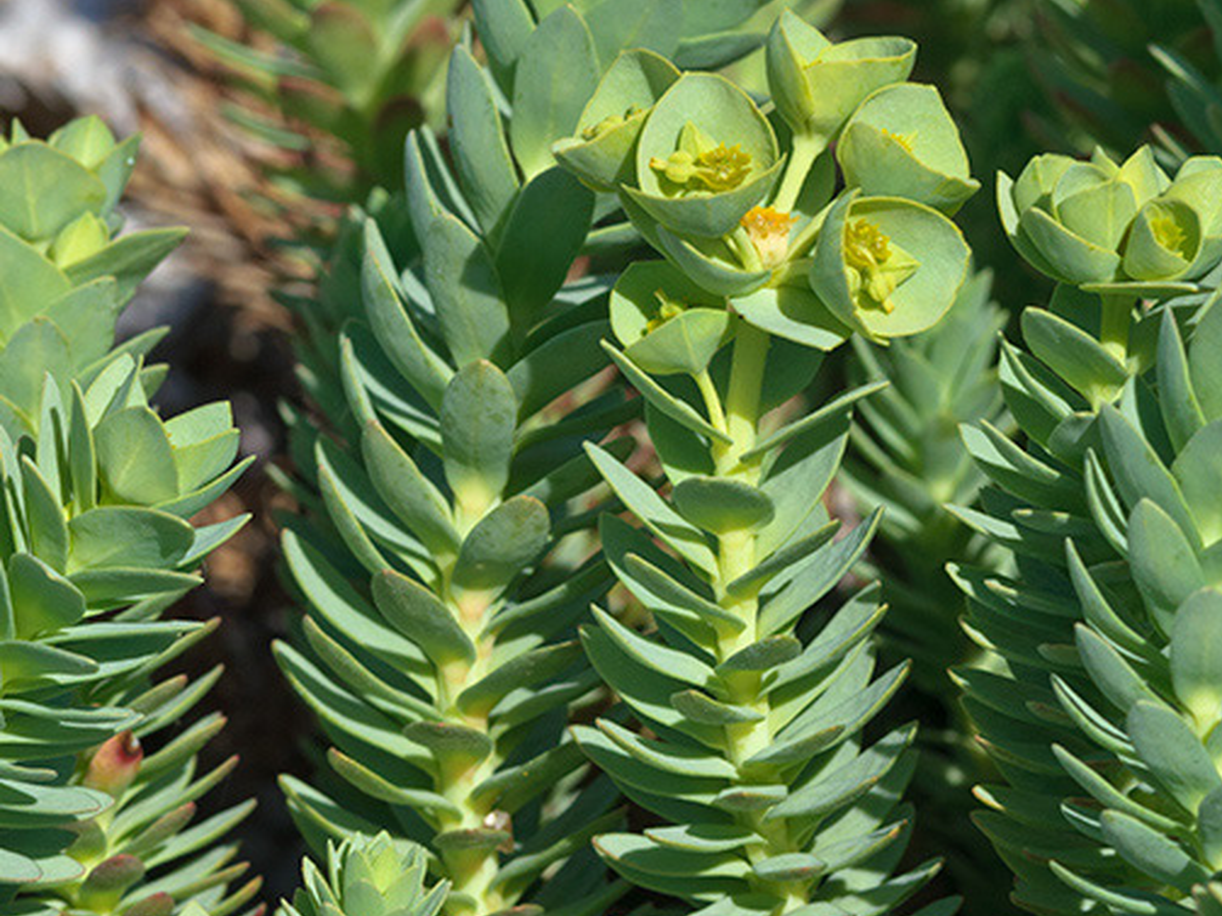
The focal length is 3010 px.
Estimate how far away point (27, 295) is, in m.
0.412
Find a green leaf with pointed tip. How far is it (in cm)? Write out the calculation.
Location: (552, 88)
Edges: (525, 178), (574, 8)
Size in the image = sqrt((574 - 525)^2 + (178 - 8)^2) = 177 px
Physical size: about 2.3 cm
Distance from the camera = focal length * physical size / size in the image = 3010 * 2.3 / 177 = 39.1 cm
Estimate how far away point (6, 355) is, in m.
0.403
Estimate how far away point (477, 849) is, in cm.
40.4
